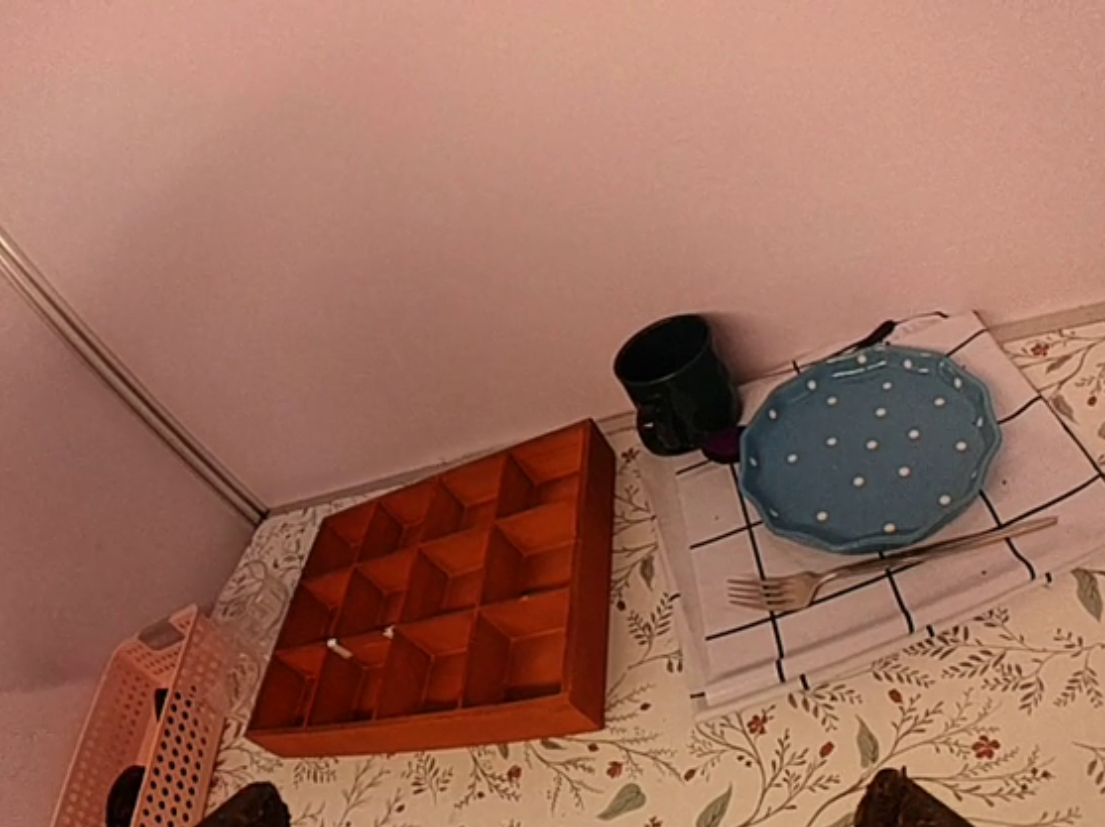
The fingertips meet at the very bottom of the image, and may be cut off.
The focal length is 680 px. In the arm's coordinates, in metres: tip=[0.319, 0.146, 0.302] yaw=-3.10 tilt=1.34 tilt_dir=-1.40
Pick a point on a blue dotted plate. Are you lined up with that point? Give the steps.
Blue dotted plate: at (867, 451)
Going straight down, the gripper lands: below the picture
Gap right in the picture ~ 0.098 m
Gap up in the picture ~ 0.322 m
Picture right, in the arm's axes = (cos(yaw), sin(yaw)) = (cos(-3.10), sin(-3.10)) = (-0.999, -0.042)
Picture up, in the arm's axes = (-sin(yaw), cos(yaw)) = (0.042, -0.999)
Move = gap right * picture right + gap up * picture up = 0.098 * (-0.999, -0.042) + 0.322 * (0.042, -0.999) = (-0.084, -0.326) m
New position = tip + move = (0.319, 0.146) + (-0.084, -0.326) = (0.235, -0.180) m
Distance to move = sqrt((-0.084)**2 + (-0.326)**2) = 0.337 m
Lined up (within 0.02 m)? 0.337 >= 0.02, so no
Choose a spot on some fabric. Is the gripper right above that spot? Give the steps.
Fabric: at (752, 655)
Going straight down, the gripper lands: below the picture
Gap right in the picture ~ -0.024 m
Gap up in the picture ~ 0.199 m
Picture right, in the arm's axes = (cos(yaw), sin(yaw)) = (cos(-3.10), sin(-3.10)) = (-0.999, -0.042)
Picture up, in the arm's axes = (-sin(yaw), cos(yaw)) = (0.042, -0.999)
Move = gap right * picture right + gap up * picture up = -0.024 * (-0.999, -0.042) + 0.199 * (0.042, -0.999) = (0.032, -0.198) m
New position = tip + move = (0.319, 0.146) + (0.032, -0.198) = (0.351, -0.052) m
Distance to move = sqrt(0.032**2 + (-0.198)**2) = 0.201 m
Lined up (within 0.02 m)? 0.201 >= 0.02, so no
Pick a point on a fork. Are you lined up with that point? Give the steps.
Fork: at (788, 593)
Going straight down, the gripper lands: below the picture
Gap right in the picture ~ 0.009 m
Gap up in the picture ~ 0.236 m
Picture right, in the arm's axes = (cos(yaw), sin(yaw)) = (cos(-3.10), sin(-3.10)) = (-0.999, -0.042)
Picture up, in the arm's axes = (-sin(yaw), cos(yaw)) = (0.042, -0.999)
Move = gap right * picture right + gap up * picture up = 0.009 * (-0.999, -0.042) + 0.236 * (0.042, -0.999) = (0.001, -0.236) m
New position = tip + move = (0.319, 0.146) + (0.001, -0.236) = (0.320, -0.090) m
Distance to move = sqrt(0.001**2 + (-0.236)**2) = 0.236 m
Lined up (within 0.02 m)? 0.236 >= 0.02, so no
